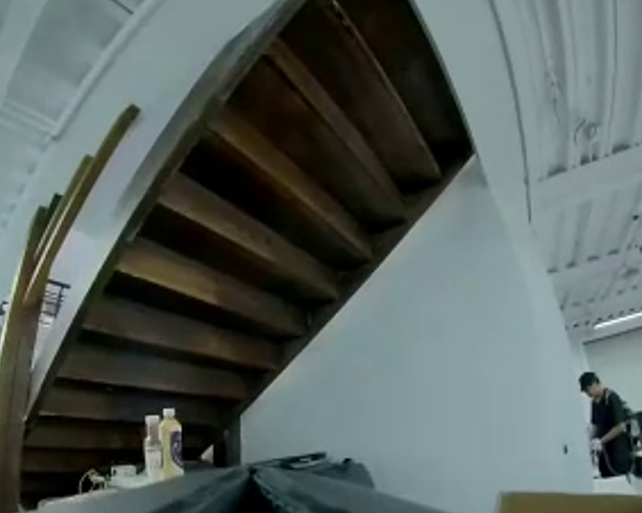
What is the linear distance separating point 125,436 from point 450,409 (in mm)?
1714

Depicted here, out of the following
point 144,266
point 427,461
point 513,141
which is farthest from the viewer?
point 513,141

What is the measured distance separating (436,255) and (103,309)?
158.8 centimetres

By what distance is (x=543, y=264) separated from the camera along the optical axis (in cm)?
226.4

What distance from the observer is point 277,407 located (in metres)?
1.853

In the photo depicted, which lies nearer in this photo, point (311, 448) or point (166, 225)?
point (166, 225)

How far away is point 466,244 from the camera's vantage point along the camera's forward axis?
5.712ft

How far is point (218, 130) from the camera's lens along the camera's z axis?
3.307 ft

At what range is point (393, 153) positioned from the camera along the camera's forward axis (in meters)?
1.625

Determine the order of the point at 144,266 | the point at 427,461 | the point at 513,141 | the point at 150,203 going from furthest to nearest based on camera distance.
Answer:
the point at 513,141 → the point at 427,461 → the point at 144,266 → the point at 150,203

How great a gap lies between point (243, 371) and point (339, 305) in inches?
28.07

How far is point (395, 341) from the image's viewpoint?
169.9cm

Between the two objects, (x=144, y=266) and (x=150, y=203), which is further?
(x=144, y=266)

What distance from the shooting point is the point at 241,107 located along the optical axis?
44.07 inches

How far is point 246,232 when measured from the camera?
132.2 centimetres

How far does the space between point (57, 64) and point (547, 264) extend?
4.324m

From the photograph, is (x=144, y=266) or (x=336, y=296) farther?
(x=336, y=296)

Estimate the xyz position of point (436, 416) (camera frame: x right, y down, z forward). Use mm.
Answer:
(553, 719, 1467)

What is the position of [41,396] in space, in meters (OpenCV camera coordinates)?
(-1.142, 0.555, 1.052)

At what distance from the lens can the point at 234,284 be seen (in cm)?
150.7

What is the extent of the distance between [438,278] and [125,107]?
159.3 cm

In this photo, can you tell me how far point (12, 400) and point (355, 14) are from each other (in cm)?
208.1

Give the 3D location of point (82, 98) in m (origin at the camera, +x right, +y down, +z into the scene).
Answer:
(-0.845, -0.614, 1.044)
